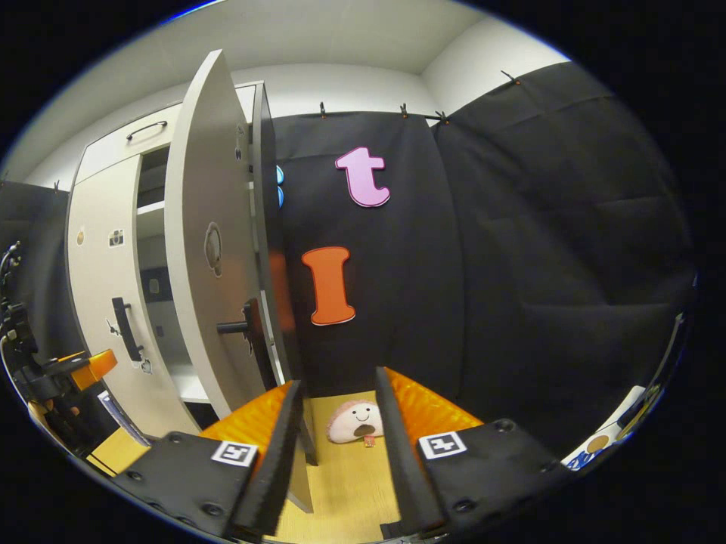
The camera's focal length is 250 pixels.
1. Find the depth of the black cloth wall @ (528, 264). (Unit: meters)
~0.270 meters
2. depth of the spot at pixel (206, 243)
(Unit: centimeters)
~6.5 centimeters
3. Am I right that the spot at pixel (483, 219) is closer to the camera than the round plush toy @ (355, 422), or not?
nope
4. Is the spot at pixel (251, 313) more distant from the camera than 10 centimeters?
nope
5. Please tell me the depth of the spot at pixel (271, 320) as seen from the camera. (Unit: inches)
~6.1 inches
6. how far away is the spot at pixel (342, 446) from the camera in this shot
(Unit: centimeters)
~22.8 centimeters
